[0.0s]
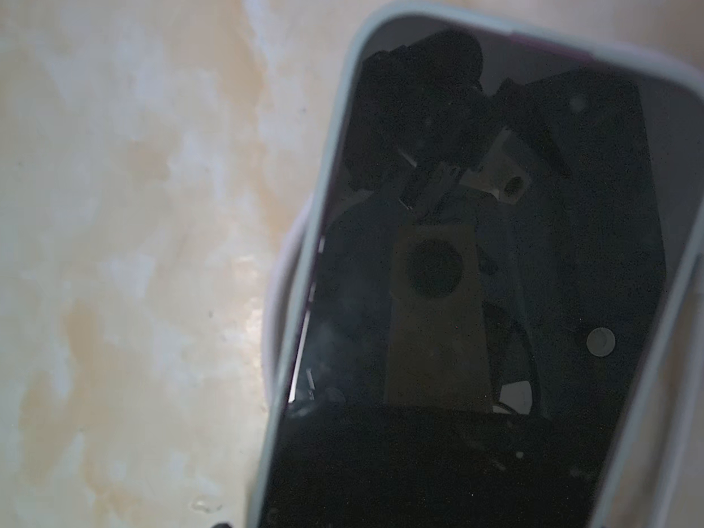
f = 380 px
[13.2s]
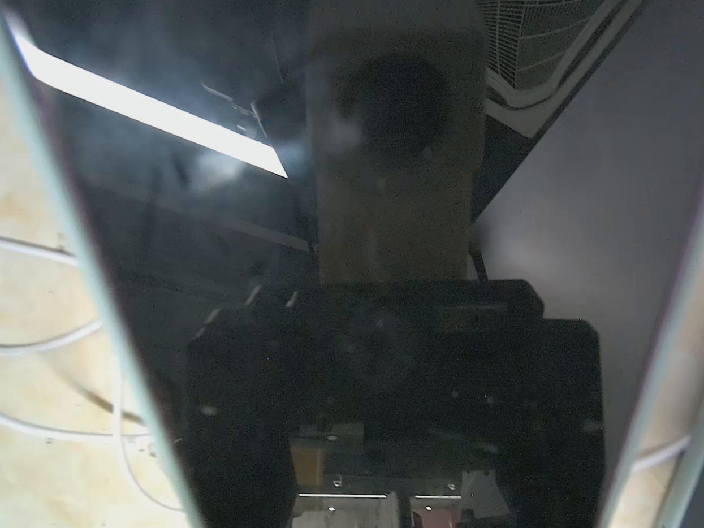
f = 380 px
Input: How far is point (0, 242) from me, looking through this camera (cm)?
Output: 21.9 cm
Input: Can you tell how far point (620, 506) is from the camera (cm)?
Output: 15.2 cm
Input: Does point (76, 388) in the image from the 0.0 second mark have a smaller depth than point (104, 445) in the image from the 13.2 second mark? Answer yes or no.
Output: yes
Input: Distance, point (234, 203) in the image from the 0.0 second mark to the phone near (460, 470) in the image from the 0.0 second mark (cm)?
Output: 8.0 cm
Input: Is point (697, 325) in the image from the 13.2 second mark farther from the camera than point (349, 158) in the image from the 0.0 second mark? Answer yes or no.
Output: yes
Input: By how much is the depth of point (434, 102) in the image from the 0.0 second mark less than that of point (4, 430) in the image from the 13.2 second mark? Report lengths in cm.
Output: 14.0 cm
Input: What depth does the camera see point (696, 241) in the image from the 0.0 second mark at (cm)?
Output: 6.8 cm
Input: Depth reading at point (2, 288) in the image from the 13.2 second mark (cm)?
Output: 22.3 cm
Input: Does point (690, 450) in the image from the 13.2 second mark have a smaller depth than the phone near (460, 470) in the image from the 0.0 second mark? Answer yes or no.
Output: no
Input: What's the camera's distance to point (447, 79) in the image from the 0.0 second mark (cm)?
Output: 7.9 cm
